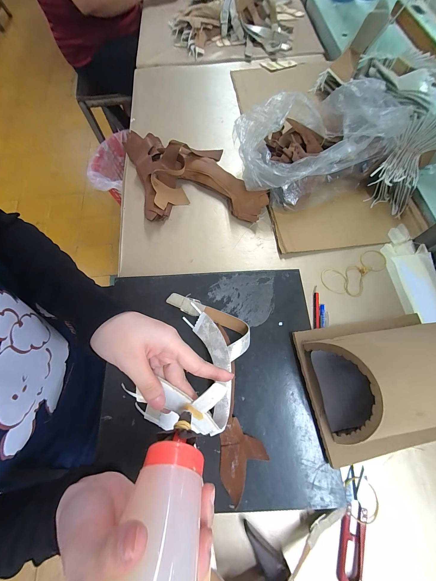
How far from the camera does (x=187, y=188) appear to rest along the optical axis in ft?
1.502

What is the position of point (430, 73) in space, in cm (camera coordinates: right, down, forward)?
(41.7, -42.5, 44.3)

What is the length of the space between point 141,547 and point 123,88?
44.72 inches

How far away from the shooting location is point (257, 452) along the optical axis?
26.4 centimetres

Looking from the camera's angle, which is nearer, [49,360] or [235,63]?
[49,360]

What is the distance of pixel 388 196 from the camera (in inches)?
16.70

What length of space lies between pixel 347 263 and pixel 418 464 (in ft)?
0.951

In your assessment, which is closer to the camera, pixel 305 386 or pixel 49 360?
pixel 49 360

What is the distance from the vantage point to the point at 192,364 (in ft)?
0.704

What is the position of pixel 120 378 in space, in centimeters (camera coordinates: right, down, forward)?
(-13.3, 12.1, 30.9)

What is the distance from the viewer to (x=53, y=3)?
68.9 centimetres

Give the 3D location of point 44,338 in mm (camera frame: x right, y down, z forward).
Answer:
(-197, 55, 258)

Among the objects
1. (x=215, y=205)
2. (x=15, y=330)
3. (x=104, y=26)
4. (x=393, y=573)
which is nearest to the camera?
(x=15, y=330)

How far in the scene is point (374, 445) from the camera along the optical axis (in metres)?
0.272

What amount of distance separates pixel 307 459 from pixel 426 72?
71.6 centimetres

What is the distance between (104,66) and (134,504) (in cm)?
113.4

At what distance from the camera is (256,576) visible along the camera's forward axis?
0.245m

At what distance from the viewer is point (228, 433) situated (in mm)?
283

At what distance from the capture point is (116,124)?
1.070 m

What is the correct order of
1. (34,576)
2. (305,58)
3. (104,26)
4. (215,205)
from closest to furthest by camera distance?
(215,205) < (305,58) < (104,26) < (34,576)

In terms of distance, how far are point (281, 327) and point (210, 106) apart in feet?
1.757

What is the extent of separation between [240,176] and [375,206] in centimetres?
26.4

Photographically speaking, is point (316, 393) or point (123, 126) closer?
point (316, 393)
